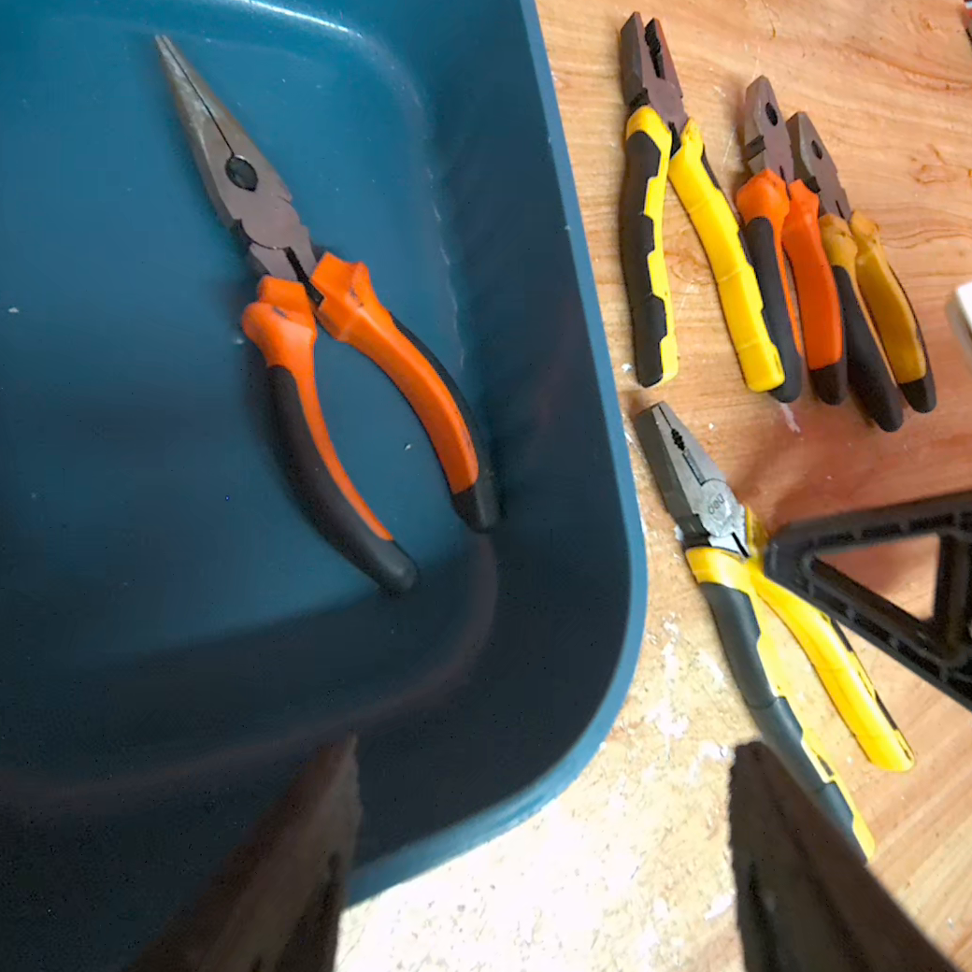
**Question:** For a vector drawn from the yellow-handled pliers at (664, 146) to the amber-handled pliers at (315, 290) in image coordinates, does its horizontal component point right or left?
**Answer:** Left.

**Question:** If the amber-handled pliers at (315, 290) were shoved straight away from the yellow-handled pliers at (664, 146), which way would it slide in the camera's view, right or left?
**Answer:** Left.

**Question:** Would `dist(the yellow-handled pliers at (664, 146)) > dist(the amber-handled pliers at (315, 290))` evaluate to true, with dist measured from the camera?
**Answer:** Yes.

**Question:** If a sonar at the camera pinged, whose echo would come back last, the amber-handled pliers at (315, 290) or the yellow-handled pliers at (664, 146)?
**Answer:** The yellow-handled pliers.

